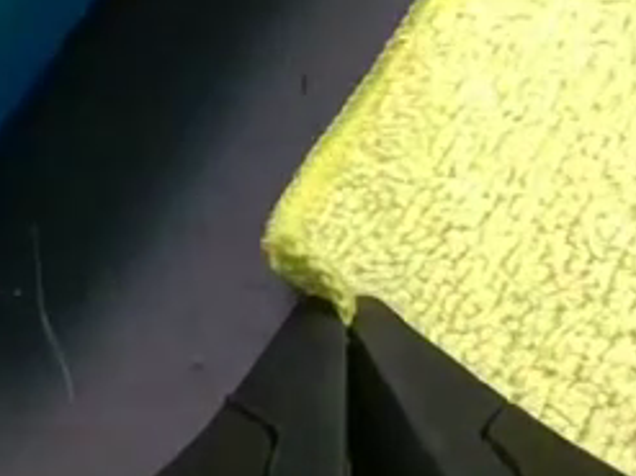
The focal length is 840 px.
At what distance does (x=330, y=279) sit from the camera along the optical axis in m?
0.122

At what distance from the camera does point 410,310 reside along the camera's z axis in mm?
120

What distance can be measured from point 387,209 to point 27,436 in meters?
0.064

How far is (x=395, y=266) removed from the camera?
0.122 metres

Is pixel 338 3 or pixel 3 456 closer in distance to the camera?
pixel 3 456

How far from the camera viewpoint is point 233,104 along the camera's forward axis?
0.459 feet

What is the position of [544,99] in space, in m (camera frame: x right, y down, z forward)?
(0.035, -0.021, 0.129)

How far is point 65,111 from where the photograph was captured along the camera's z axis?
0.465ft

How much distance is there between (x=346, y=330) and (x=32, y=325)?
0.059 meters

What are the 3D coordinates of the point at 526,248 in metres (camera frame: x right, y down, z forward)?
(0.030, 0.001, 0.122)

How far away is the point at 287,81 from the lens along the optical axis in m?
0.140

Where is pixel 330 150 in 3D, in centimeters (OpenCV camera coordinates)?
(0.2, -1.4, 12.9)

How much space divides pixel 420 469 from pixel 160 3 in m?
0.105

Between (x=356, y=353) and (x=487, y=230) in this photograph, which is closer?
(x=356, y=353)

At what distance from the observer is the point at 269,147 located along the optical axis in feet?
0.448

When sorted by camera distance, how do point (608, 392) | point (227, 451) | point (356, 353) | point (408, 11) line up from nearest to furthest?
point (227, 451) < point (356, 353) < point (608, 392) < point (408, 11)

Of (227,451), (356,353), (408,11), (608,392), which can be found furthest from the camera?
(408,11)

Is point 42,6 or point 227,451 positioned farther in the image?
point 42,6

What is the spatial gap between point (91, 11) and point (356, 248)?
0.224 ft

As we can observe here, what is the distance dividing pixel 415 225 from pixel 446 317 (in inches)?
0.56

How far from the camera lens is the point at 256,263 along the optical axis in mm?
130

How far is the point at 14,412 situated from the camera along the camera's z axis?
0.125 metres

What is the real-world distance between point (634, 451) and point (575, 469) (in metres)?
0.055
